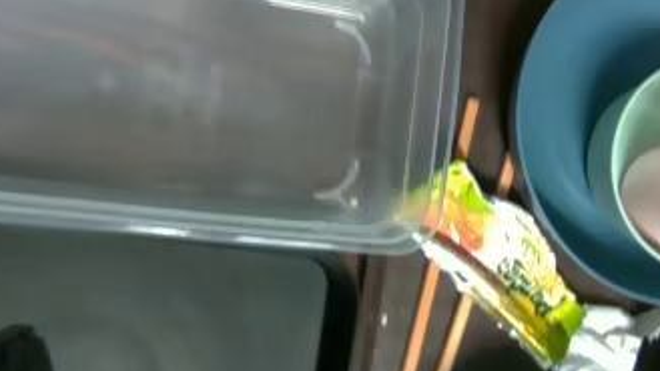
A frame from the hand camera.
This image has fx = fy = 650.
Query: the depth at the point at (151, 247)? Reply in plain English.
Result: Approximately 35.8 cm.
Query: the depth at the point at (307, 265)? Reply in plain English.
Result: Approximately 37.1 cm.
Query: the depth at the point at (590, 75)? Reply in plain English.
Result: Approximately 39.4 cm.
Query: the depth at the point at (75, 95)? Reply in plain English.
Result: Approximately 34.8 cm.
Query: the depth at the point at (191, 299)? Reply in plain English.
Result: Approximately 36.2 cm.
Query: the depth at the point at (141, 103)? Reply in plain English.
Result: Approximately 35.3 cm.
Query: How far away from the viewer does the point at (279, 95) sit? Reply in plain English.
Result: I'd estimate 36.5 cm.
